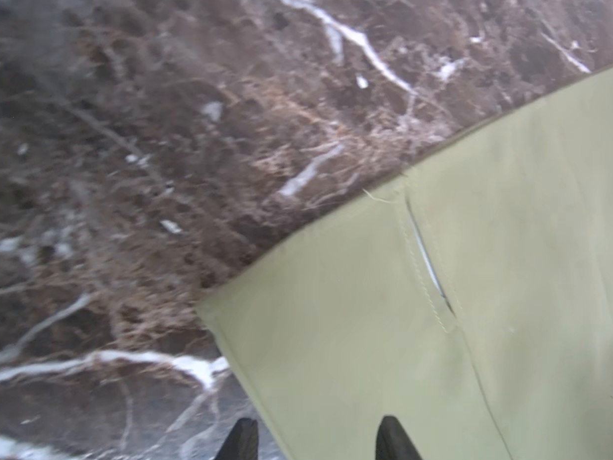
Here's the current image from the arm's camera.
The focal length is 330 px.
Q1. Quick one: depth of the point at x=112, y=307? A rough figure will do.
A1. About 0.13 m.

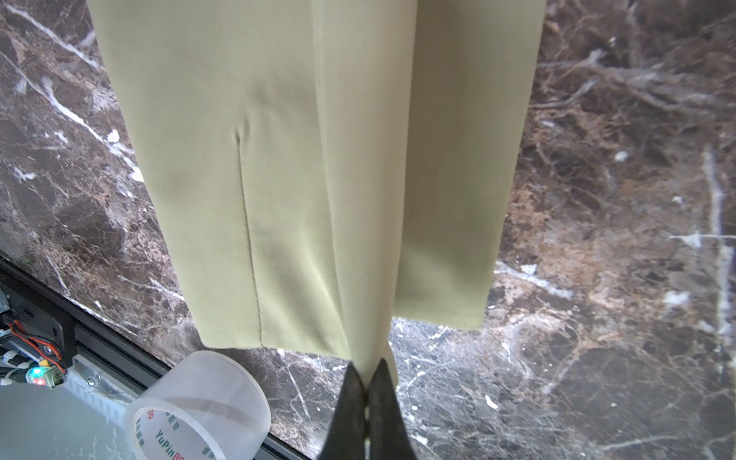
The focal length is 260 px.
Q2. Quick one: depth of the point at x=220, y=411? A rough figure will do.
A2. About 0.18 m.

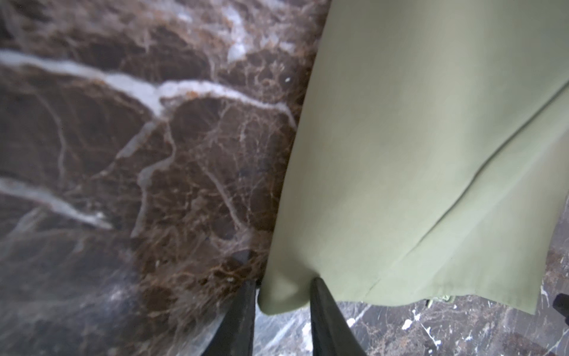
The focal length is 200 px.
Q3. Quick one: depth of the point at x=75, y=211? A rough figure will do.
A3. About 0.07 m.

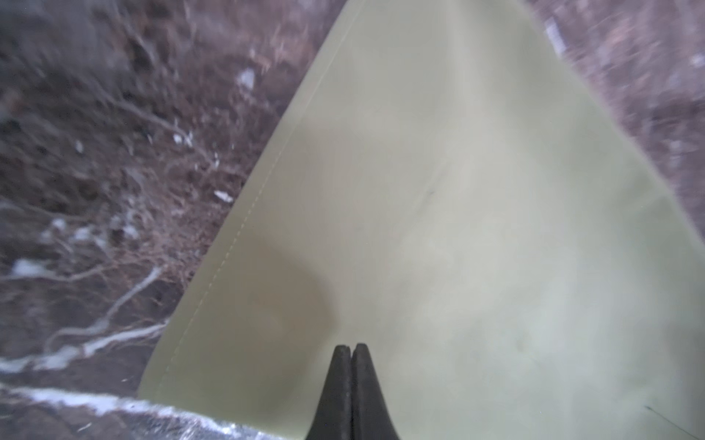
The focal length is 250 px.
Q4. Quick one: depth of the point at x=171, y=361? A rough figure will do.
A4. About 0.10 m.

